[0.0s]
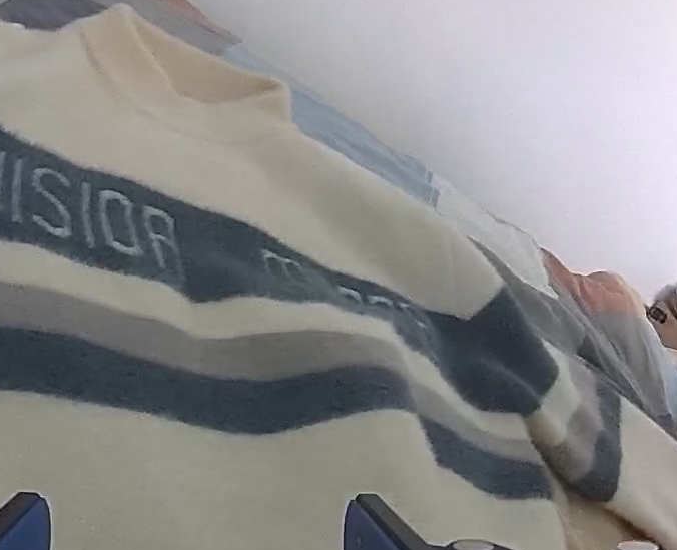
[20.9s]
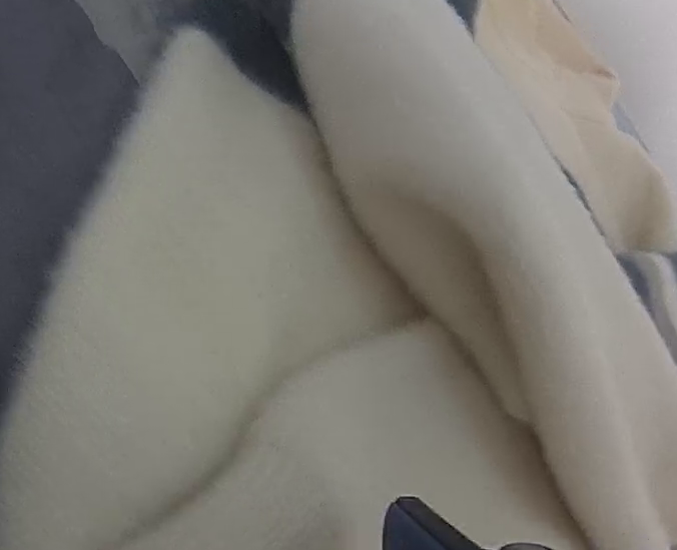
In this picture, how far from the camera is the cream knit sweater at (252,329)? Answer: About 18.6 cm
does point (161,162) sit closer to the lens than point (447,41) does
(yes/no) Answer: Yes
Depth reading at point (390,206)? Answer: About 23.0 cm
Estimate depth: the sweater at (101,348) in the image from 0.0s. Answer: About 29.1 cm
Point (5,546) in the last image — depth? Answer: About 11.7 cm
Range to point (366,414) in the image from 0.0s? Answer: About 32.7 cm
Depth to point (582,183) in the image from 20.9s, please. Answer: About 48.9 cm
